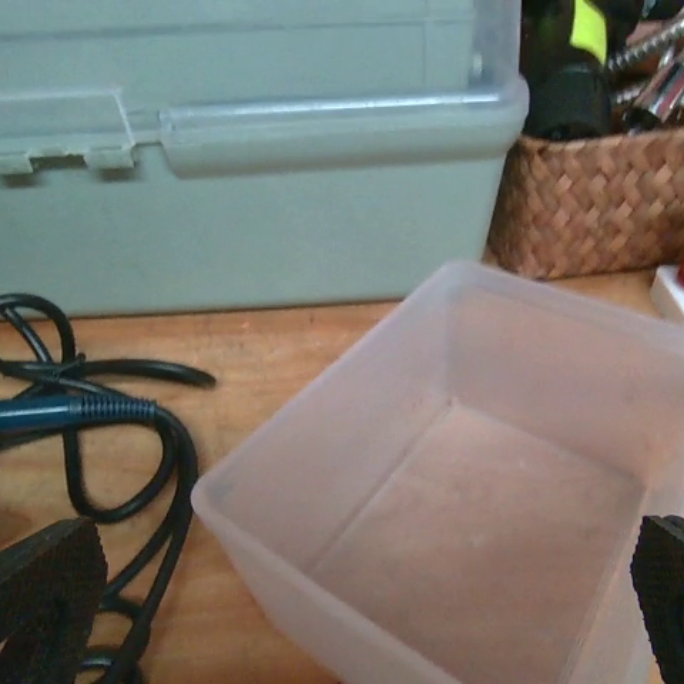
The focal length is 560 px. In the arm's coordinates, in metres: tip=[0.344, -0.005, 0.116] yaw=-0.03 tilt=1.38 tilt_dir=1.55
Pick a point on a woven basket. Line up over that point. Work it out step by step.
Woven basket: pixel (604, 205)
Spot straight below the gripper: (375, 631)
Gap right in the image ≈ 0.130 m
Gap up in the image ≈ 0.239 m
Image right, in the arm's axes = (cos(yaw), sin(yaw)) = (cos(-0.03), sin(-0.03)) = (1.000, -0.030)
Image up, in the arm's axes = (-sin(yaw), cos(yaw)) = (0.030, 1.000)
Move = gap right * image right + gap up * image up = 0.130 * (1.000, -0.030) + 0.239 * (0.030, 1.000) = (0.137, 0.235) m
Target = tip + move = (0.344, -0.005) + (0.137, 0.235) = (0.481, 0.230) m
Distance to move = sqrt(0.137^2 + 0.235^2) = 0.272 m
Lined up to begin with (within 0.02 m)? 0.272 >= 0.02, so no
